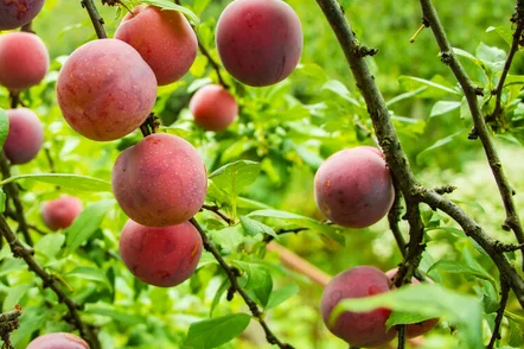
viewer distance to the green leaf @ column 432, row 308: 31 centimeters
